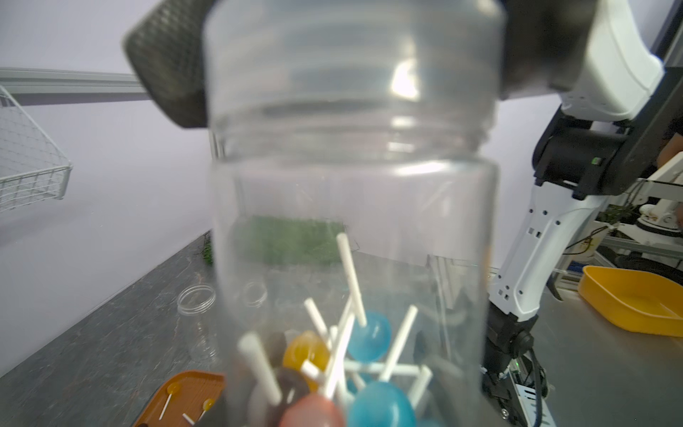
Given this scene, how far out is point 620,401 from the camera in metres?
0.418

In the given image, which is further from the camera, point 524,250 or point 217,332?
point 217,332

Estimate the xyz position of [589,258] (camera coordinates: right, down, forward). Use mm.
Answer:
(807, 148, 789)

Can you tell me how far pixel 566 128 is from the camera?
28.7 cm

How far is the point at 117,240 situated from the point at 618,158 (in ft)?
2.740

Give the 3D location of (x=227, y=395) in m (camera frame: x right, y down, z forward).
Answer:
(-0.032, 0.047, 0.065)

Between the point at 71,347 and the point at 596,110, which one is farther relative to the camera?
the point at 71,347

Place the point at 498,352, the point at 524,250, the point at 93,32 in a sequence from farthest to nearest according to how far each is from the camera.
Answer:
the point at 93,32, the point at 498,352, the point at 524,250

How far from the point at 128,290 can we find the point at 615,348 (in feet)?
3.497

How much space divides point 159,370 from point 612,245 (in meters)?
1.466

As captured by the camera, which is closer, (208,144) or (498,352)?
(498,352)

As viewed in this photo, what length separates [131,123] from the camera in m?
0.519

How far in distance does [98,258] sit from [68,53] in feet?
1.166

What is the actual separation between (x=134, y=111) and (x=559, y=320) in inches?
42.12

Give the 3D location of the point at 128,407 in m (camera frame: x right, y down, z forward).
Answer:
(-0.313, 0.267, 0.347)

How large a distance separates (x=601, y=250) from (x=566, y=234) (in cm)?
98.0

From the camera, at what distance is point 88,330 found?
441mm

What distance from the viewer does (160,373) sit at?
390mm

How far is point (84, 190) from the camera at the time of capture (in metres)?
0.458

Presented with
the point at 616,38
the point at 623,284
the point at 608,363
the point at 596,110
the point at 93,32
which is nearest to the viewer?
the point at 616,38

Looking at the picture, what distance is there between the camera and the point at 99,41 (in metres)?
0.443

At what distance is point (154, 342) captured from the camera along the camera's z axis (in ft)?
1.424

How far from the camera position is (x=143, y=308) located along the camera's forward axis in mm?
491
